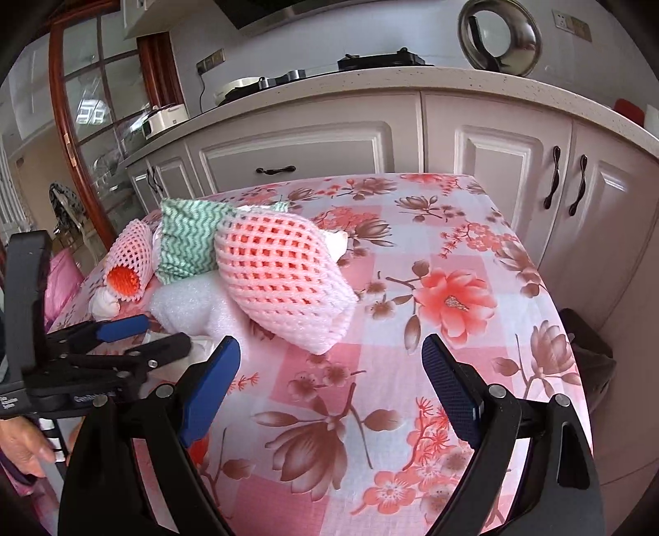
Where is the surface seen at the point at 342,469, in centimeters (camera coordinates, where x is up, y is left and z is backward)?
(-11.5, -0.6, -11.6)

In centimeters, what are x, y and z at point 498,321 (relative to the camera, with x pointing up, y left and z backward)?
(-4.0, -13.5, -17.1)

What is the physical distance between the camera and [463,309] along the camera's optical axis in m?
0.19

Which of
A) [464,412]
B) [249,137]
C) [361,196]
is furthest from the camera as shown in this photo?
[249,137]

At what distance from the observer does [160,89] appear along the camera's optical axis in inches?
41.62

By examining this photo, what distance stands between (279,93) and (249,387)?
1.715ft

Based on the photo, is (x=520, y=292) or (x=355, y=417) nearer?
(x=355, y=417)

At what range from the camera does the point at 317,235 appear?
178 millimetres

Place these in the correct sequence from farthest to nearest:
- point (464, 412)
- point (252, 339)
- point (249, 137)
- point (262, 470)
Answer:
point (249, 137)
point (252, 339)
point (262, 470)
point (464, 412)

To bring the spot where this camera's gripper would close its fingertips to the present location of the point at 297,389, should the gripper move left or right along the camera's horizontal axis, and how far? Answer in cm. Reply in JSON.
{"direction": "left", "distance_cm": 2.5}

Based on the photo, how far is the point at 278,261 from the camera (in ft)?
0.52

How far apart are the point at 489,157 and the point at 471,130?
0.190 ft

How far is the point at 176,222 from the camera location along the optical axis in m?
0.17

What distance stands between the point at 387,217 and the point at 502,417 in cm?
28.3

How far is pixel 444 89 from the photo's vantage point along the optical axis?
1.019ft

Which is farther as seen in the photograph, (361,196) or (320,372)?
(361,196)

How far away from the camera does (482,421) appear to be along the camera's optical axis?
6.1 centimetres

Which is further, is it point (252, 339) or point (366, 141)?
point (366, 141)

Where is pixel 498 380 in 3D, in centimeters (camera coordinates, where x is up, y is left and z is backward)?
(-7.4, -11.5, -13.6)

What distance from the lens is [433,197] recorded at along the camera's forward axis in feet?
1.12

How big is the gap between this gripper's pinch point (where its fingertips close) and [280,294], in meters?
0.05

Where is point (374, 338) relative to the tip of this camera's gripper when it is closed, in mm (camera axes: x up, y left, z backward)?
(-13, -30, -55)

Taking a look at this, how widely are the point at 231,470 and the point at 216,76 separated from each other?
1632 millimetres

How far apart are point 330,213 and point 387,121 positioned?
0.23 meters

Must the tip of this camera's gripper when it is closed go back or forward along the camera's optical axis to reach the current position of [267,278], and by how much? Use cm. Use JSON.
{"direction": "forward", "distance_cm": 2.9}

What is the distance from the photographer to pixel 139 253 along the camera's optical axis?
0.830 feet

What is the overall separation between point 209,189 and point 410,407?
0.87m
